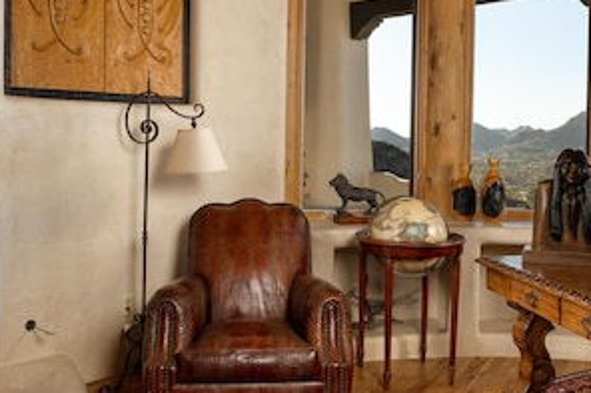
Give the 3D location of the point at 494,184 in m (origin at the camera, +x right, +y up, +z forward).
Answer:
(1.28, 0.08, 4.76)

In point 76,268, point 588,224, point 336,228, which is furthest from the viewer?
point 336,228

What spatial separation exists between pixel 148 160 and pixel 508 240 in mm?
2220

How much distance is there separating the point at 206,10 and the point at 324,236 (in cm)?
152

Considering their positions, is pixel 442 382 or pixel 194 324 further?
pixel 442 382

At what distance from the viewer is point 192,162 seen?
12.6 feet

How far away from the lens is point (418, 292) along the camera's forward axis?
5084 mm

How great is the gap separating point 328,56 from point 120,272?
1893mm

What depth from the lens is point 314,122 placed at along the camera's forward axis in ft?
15.7

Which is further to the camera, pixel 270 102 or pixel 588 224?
pixel 270 102

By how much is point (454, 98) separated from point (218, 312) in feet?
6.87

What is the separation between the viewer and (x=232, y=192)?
4.44 m

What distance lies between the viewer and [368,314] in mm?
4879

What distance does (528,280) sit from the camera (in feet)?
9.99

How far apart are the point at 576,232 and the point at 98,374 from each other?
8.30ft

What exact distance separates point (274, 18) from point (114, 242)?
63.7 inches

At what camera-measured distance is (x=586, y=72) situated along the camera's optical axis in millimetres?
4765

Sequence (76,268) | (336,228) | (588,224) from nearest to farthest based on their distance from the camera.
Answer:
(588,224)
(76,268)
(336,228)

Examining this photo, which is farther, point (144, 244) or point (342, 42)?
point (342, 42)

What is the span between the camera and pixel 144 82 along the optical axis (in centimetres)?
404

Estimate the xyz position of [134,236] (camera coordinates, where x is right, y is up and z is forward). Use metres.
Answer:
(-0.88, -0.21, 4.12)

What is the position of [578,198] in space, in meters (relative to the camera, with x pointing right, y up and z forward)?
(1.23, 0.00, 3.21)

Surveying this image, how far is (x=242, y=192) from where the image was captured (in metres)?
4.47
